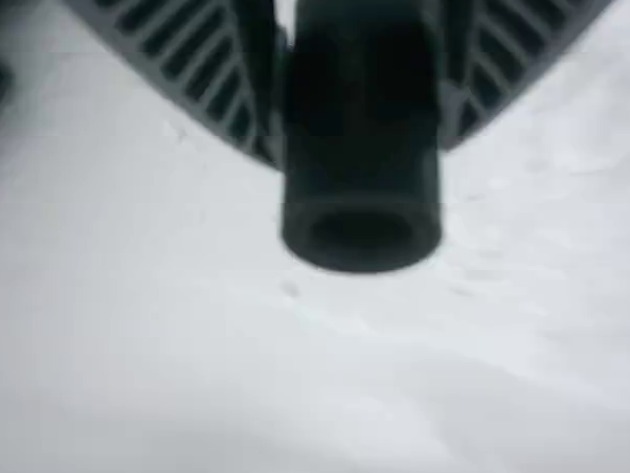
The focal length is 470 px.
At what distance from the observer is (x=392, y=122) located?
0.073 meters

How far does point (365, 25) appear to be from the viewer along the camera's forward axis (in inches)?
2.98

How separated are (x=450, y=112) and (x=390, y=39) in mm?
15

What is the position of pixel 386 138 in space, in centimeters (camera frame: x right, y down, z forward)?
(1.1, -1.5, 7.2)

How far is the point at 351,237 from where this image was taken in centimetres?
8.5

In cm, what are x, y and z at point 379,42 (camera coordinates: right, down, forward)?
(1.0, -3.1, 7.6)

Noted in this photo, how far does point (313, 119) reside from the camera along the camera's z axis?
0.248 feet

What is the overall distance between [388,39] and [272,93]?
2.1 centimetres

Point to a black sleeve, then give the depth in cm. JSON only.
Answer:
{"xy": [360, 184], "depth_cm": 7.0}

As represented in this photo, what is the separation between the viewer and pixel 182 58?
6.6 centimetres

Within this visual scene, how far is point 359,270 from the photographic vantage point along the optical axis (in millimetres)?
86

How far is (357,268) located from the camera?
0.086 meters

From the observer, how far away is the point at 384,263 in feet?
0.281
